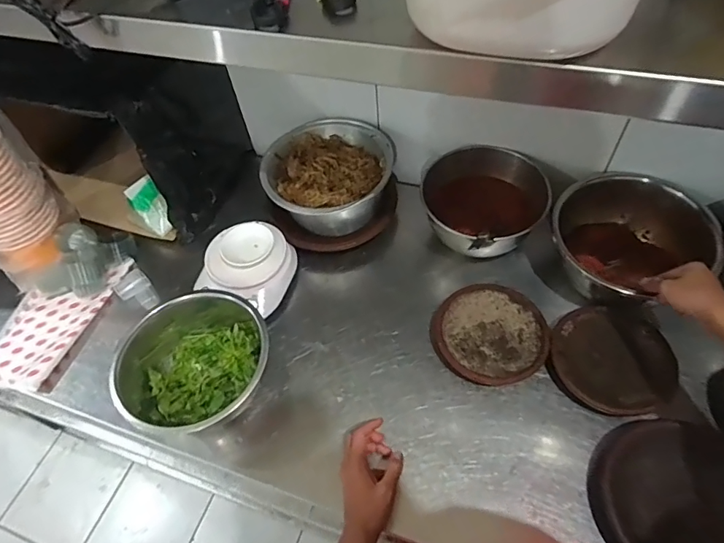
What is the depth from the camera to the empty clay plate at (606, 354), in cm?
67.4
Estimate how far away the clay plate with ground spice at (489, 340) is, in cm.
71.9
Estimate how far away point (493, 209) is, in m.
0.74
